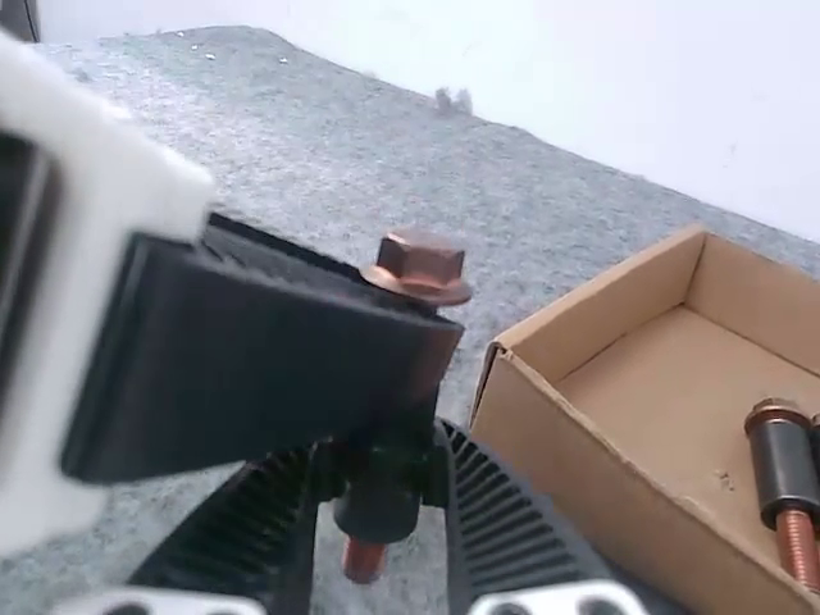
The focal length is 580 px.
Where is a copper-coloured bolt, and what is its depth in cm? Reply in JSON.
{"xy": [417, 265], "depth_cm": 10.1}
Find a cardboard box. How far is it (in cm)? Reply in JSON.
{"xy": [616, 397], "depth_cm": 22.2}
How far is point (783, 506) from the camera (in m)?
0.175
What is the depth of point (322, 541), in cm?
15.8
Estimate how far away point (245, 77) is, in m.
0.515
